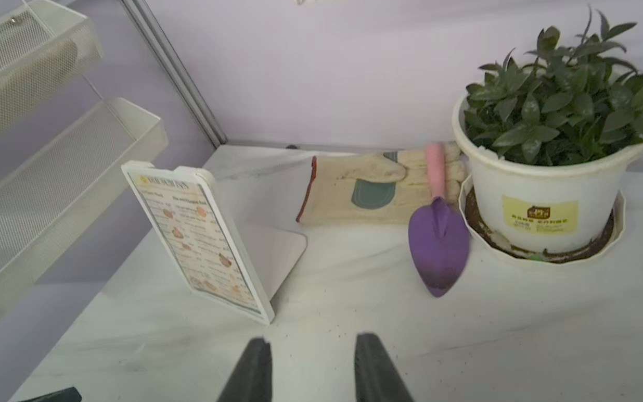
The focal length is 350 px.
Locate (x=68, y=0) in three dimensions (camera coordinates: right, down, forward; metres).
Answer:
(-0.428, -0.314, 0.539)

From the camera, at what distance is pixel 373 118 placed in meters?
0.591

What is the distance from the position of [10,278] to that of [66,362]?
180 mm

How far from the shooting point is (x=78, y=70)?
0.480 metres

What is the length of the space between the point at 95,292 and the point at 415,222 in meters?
0.610

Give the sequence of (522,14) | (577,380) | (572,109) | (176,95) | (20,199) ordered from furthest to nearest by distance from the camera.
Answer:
(176,95)
(20,199)
(522,14)
(577,380)
(572,109)

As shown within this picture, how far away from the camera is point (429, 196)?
496mm

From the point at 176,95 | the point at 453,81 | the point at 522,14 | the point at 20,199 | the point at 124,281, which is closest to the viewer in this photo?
the point at 522,14

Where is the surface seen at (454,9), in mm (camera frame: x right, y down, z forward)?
(163, -219, 411)

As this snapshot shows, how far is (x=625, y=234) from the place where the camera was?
15.52 inches

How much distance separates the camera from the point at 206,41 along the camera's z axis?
639 mm

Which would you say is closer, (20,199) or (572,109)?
(572,109)

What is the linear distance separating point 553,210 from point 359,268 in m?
0.230

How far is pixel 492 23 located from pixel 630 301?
0.303 m

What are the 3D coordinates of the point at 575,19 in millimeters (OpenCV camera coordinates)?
(273, -183, 367)

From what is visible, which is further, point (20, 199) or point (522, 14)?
point (20, 199)

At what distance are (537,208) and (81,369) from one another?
0.633 m

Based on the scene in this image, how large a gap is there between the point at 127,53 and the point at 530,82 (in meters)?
0.686

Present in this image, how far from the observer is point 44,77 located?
0.435m

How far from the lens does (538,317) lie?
1.231ft

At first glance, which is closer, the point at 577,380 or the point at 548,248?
the point at 577,380

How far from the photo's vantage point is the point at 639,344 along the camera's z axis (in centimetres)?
33.6

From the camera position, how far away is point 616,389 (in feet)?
1.064
